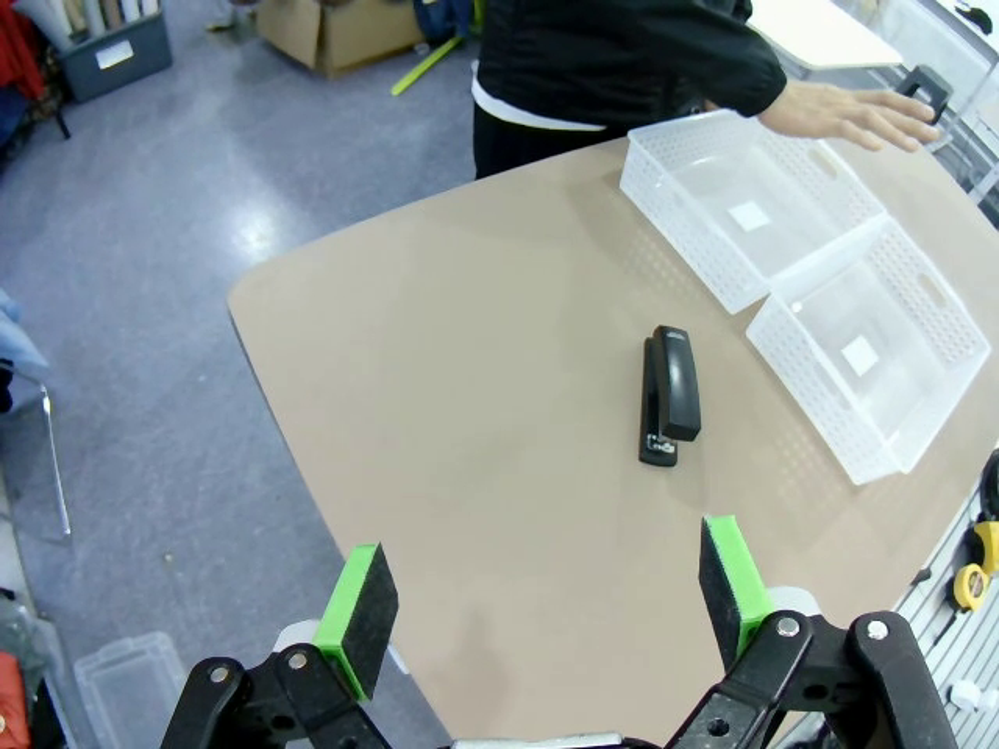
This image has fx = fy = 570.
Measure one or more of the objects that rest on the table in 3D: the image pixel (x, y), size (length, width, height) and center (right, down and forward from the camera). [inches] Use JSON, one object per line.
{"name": "black stapler", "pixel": [670, 406], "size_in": [4.3, 1.3, 2.3], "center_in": [5.5, 0.6, 18.0]}

